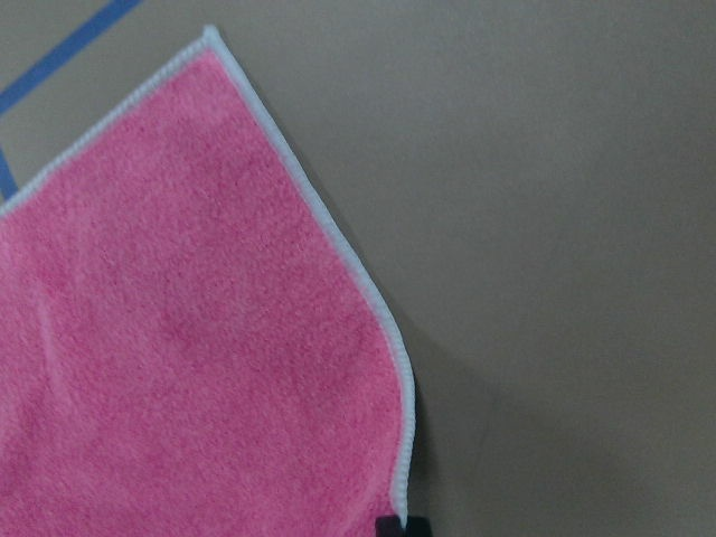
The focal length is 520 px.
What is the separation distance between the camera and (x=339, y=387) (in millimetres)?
216

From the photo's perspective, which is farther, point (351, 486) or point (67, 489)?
point (67, 489)

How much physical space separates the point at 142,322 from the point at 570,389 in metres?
0.183

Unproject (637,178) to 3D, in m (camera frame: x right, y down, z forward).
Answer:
(0.101, -0.032, 0.187)

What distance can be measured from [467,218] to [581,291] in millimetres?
50

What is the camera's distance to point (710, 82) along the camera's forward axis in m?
0.183

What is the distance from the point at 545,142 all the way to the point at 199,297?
0.520 ft

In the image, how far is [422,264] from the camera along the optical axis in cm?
20.7

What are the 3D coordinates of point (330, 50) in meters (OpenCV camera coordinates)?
(-0.012, -0.092, 0.219)

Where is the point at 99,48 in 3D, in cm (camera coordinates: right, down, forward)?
(-12.5, -10.5, 24.8)

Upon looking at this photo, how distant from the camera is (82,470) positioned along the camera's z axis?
24.1 cm

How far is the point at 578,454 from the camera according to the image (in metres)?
0.192

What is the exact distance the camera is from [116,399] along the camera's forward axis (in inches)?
9.31

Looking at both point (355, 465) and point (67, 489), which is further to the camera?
point (67, 489)

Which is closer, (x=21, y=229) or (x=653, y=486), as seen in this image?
(x=653, y=486)

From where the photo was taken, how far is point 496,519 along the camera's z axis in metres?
0.200

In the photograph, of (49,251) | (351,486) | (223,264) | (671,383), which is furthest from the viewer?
(49,251)

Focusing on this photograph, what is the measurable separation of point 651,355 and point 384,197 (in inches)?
4.54

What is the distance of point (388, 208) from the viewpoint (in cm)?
21.0

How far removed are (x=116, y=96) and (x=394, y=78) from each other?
13.4 cm

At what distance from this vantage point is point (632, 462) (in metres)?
0.187

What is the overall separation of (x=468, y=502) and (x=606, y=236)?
11.5 centimetres

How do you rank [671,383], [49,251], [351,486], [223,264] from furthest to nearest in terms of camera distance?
1. [49,251]
2. [223,264]
3. [351,486]
4. [671,383]
